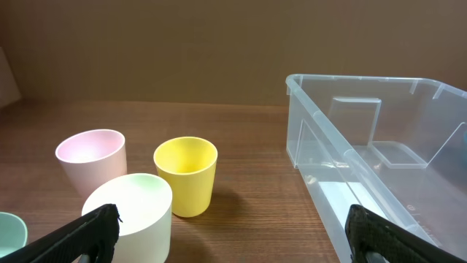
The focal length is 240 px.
**To switch this shot from landscape to portrait, suppose you rotate it a quarter turn to the left, counterclockwise. Would the pink cup at x=90, y=153 then sit above or below the yellow cup at x=185, y=155?
A. below
B. above**
A

**To drop the pink cup at x=90, y=153 out of the shot soonest, which way should the camera pan, right or left?
A. left
B. right**
B

**With left and right reversed by mistake, which of the yellow cup at x=185, y=155 or the pale green cup at x=13, y=229 would be picked as 'the one on the right'?
A. the pale green cup
B. the yellow cup**
A

